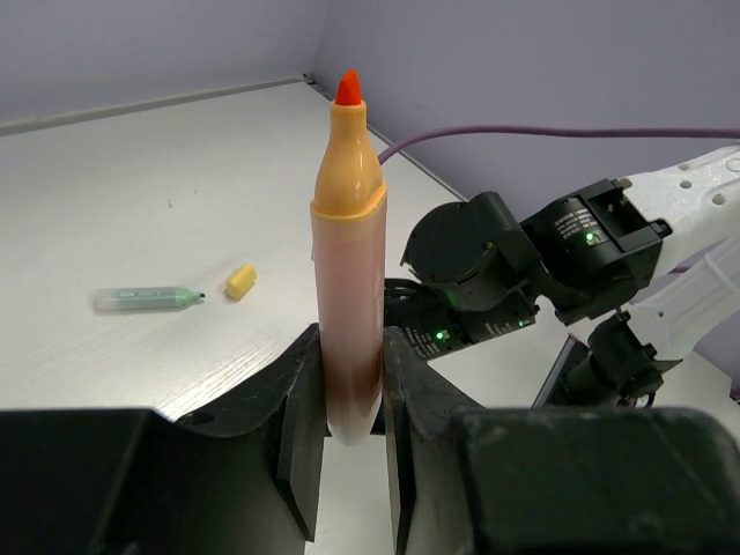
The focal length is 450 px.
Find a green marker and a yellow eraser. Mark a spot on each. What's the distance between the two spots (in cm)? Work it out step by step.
Green marker: pixel (145, 300), depth ~ 46.2 cm
Yellow eraser: pixel (239, 281), depth ~ 51.2 cm
Gap in the image plane ~ 8.5 cm
Depth gap = 51.2 - 46.2 = 5.0 cm
Total distance = sqrt(gap in the image plane**2 + depth gap**2) = sqrt(8.5**2 + 5.0**2) = 9.9 cm
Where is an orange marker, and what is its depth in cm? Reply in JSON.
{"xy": [347, 254], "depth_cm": 10.5}
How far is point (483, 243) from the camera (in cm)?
26.9
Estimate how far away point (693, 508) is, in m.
0.030
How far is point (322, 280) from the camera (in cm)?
11.3
